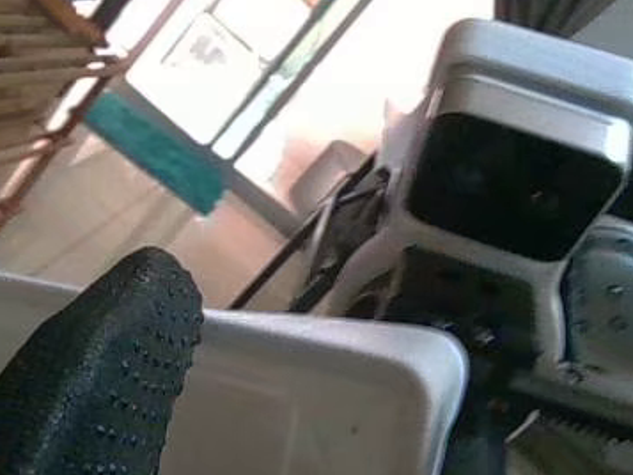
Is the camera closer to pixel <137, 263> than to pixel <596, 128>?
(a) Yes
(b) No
a
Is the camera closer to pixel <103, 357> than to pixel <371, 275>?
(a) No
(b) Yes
b
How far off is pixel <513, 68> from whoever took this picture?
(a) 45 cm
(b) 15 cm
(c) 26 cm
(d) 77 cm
b
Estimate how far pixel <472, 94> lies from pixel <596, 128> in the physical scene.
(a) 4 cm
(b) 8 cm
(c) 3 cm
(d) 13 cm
c
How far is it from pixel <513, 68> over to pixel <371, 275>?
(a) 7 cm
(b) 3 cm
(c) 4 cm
a
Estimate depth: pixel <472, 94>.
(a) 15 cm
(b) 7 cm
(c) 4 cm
a
